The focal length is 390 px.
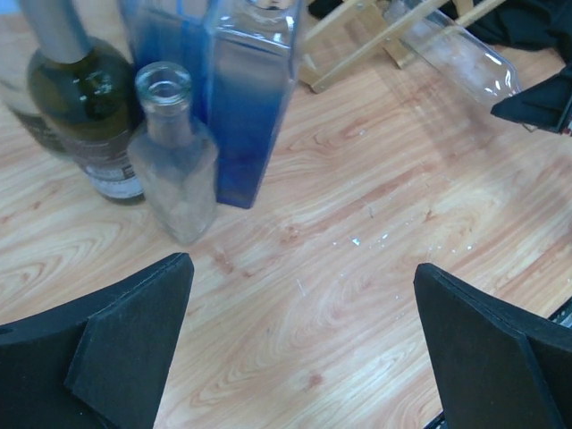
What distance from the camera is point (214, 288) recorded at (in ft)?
1.45

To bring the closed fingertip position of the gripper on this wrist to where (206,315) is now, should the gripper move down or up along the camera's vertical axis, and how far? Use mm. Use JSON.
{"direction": "down", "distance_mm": 92}

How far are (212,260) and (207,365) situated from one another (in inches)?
4.51

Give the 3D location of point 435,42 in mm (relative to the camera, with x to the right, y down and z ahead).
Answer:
(224, -258, 567)

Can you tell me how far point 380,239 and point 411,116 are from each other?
7.97 inches

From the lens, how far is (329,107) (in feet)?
1.79

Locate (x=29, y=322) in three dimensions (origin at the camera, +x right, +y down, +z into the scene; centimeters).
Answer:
(-5.5, 2.3, 8.5)

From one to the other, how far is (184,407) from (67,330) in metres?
0.37

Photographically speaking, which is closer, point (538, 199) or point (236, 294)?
point (236, 294)

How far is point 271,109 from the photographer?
0.27m

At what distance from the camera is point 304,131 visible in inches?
20.69

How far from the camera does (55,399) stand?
0.233ft

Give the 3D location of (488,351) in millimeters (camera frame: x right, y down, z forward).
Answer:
(48, 32, 88)

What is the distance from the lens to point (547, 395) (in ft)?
0.22

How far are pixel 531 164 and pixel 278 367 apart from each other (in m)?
0.49

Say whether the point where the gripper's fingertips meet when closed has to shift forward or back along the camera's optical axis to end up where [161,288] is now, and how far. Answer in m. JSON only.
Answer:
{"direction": "back", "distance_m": 0.028}

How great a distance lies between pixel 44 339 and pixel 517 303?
0.58 metres

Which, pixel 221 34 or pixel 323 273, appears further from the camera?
pixel 323 273

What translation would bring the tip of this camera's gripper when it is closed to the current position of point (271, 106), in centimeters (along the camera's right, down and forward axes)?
(-1.6, -9.5, 12.2)

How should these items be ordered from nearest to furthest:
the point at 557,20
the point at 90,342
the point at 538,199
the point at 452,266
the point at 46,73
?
the point at 90,342, the point at 46,73, the point at 452,266, the point at 538,199, the point at 557,20

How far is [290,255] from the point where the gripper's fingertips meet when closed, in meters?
0.32

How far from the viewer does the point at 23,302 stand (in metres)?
0.40

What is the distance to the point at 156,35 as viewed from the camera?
10.10 inches

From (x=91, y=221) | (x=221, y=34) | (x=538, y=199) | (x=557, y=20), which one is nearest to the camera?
(x=221, y=34)

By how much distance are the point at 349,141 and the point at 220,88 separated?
303 mm

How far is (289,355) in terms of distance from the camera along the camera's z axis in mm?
433
